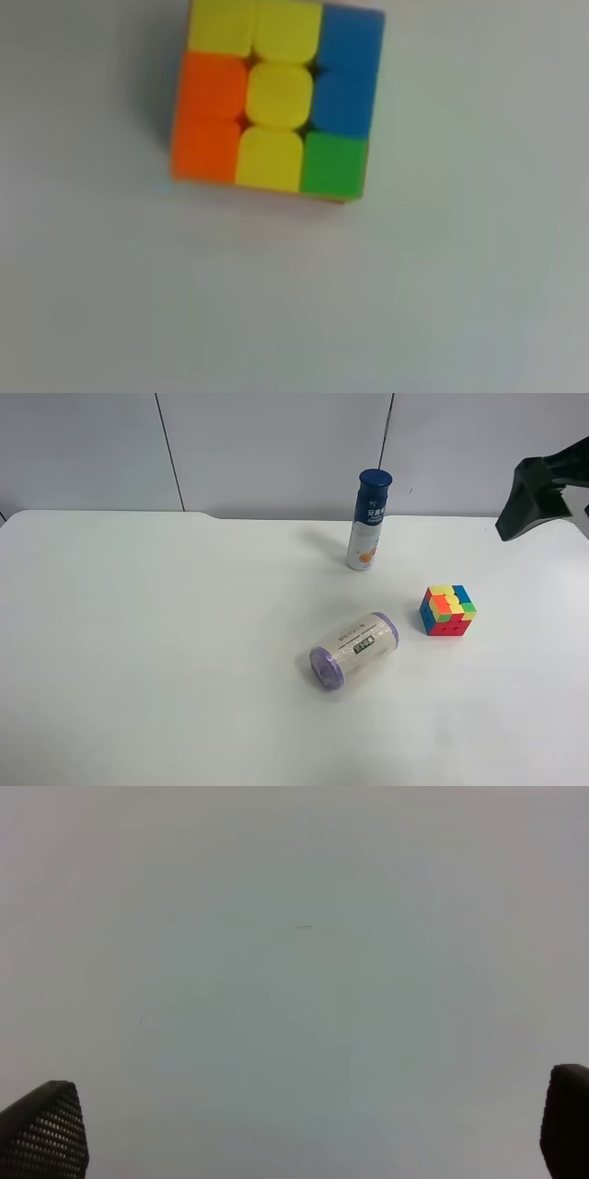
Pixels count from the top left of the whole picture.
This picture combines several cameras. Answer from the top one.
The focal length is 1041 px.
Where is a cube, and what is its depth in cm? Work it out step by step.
Location: (278, 92)
Edge pixels: (181, 81), (373, 108)
Size in the image = √((373 − 181)² + (108 − 81)²) = 194 px
True size ≈ 5.5 cm
Distance from the camera = focal length × true size ÷ size in the image = 1041 × 5.5 ÷ 194 = 29.5 cm
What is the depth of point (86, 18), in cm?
34.6
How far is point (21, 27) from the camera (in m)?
0.35
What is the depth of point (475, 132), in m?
0.36
